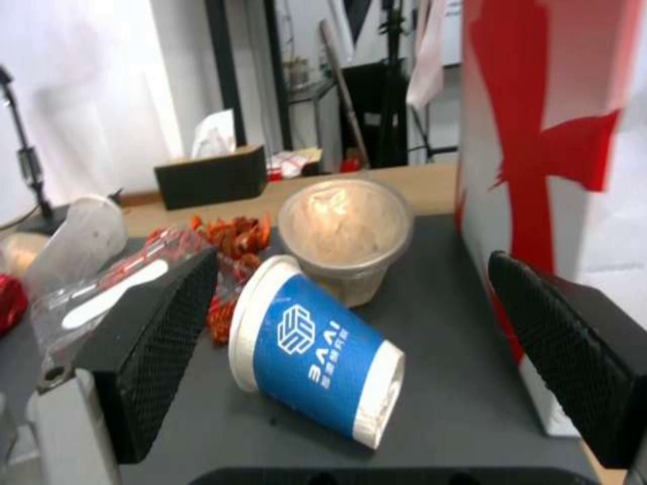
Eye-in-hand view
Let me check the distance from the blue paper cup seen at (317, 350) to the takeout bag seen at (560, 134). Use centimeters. 17.6
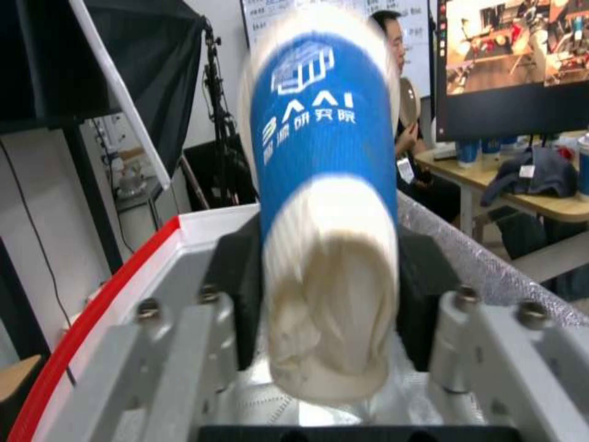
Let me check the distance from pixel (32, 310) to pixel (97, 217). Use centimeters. 46.2
